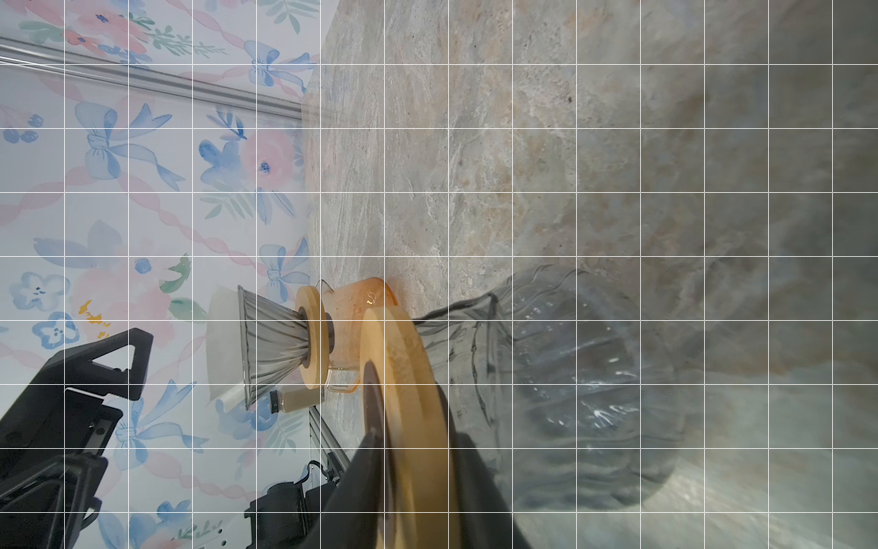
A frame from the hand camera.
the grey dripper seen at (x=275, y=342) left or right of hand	left
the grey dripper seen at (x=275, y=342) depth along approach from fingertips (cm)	16.0
